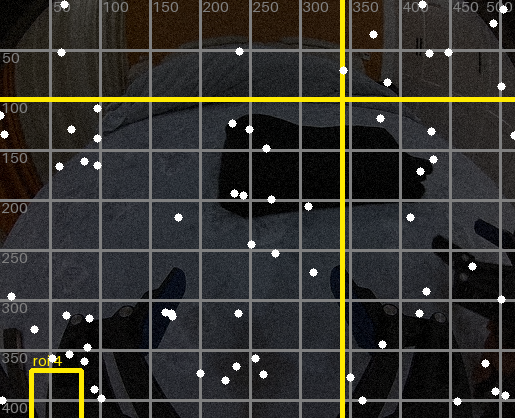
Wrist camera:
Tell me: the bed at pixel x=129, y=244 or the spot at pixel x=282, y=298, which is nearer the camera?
The spot at pixel x=282, y=298 is nearer the lens.
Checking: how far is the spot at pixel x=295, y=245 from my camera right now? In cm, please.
About 19.5 cm from the camera.
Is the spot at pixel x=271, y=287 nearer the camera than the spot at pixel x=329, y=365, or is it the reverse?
The spot at pixel x=329, y=365 is closest.
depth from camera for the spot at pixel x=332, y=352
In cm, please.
I'd estimate 11.5 cm.
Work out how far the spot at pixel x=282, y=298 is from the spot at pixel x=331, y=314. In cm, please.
Just about 4.4 cm.
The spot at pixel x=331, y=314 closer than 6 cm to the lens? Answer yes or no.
no
